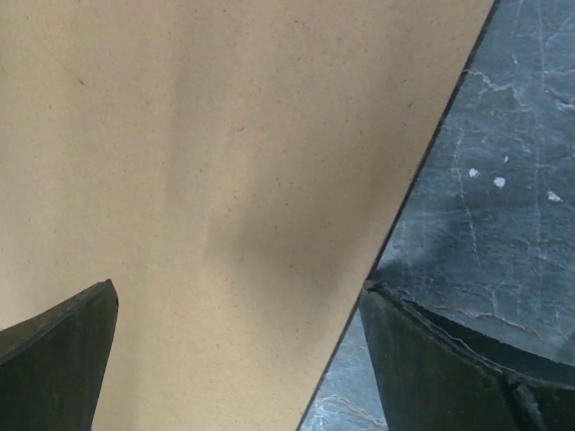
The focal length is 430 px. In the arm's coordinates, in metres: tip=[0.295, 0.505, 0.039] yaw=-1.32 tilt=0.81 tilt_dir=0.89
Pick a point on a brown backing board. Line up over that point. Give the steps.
Brown backing board: at (174, 144)
Spot straight below the gripper: (275, 268)
Offset right in the image ≈ -0.048 m
Offset up in the image ≈ 0.047 m
Image right, in the arm's axes = (cos(yaw), sin(yaw)) = (cos(-1.32), sin(-1.32)) = (0.248, -0.969)
Image up, in the arm's axes = (-sin(yaw), cos(yaw)) = (0.969, 0.248)
Move = offset right · image right + offset up · image up = -0.048 · (0.248, -0.969) + 0.047 · (0.969, 0.248) = (0.034, 0.058) m
Goal = tip + move = (0.295, 0.505) + (0.034, 0.058) = (0.329, 0.563) m
Length of the move = √(0.034² + 0.058²) = 0.067 m
Already lined up (within 0.02 m)? 0.067 ≥ 0.02, so no
